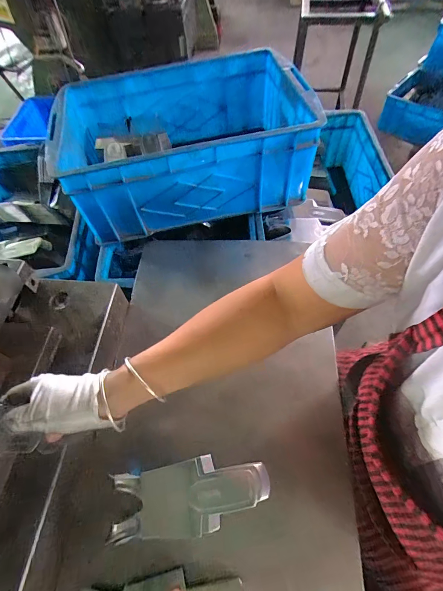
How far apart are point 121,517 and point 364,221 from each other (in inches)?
17.29

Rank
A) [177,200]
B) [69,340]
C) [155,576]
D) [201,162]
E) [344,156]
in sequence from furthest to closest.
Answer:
[344,156]
[177,200]
[201,162]
[69,340]
[155,576]

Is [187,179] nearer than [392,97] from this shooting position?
Yes

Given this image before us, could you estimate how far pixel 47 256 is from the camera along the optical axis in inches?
27.13

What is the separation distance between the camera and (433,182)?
0.20 meters

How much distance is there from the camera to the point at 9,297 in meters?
0.42

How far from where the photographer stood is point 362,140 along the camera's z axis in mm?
754

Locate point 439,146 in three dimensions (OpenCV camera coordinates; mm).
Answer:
(145, -99, 200)

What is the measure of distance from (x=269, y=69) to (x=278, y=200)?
293 millimetres

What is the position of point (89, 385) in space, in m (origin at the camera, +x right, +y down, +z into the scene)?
(-0.125, 0.085, 0.285)

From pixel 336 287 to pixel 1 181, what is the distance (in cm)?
92.9

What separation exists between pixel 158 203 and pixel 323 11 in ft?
4.51

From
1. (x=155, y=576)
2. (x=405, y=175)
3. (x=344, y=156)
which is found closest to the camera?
(x=405, y=175)

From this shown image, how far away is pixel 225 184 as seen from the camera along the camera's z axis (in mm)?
546

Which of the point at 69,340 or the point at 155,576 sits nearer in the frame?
the point at 155,576

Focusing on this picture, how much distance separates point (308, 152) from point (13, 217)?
67.8 cm

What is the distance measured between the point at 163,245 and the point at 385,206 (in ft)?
1.38

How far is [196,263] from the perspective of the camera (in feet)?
1.85

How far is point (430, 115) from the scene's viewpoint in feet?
4.60

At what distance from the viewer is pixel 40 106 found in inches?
51.46

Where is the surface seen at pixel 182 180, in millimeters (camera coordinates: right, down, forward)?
(-66, -197, 513)

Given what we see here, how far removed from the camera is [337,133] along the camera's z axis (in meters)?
0.81

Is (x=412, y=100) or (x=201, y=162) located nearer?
(x=201, y=162)
